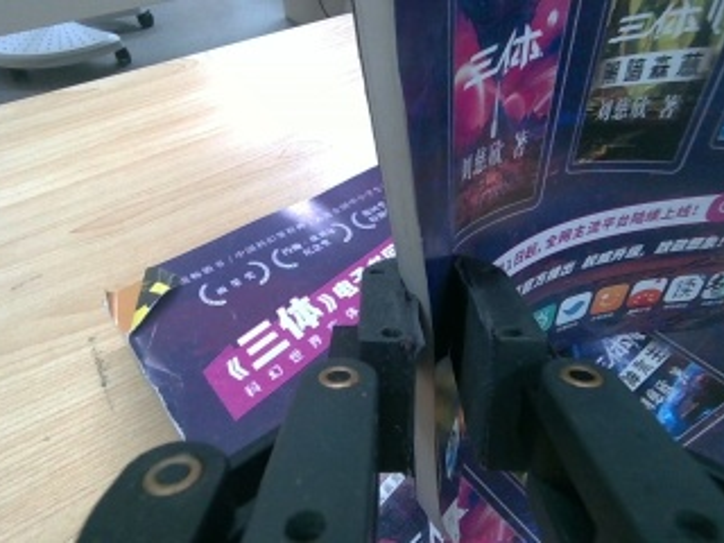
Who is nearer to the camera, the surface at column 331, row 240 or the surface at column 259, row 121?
Going with the surface at column 331, row 240.

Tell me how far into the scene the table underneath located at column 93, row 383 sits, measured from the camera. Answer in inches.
Somewhere near 8.1 in.

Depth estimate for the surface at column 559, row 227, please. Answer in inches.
It's 5.1 in away.

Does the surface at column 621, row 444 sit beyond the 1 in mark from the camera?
Yes

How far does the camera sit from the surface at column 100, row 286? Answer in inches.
About 9.6 in.

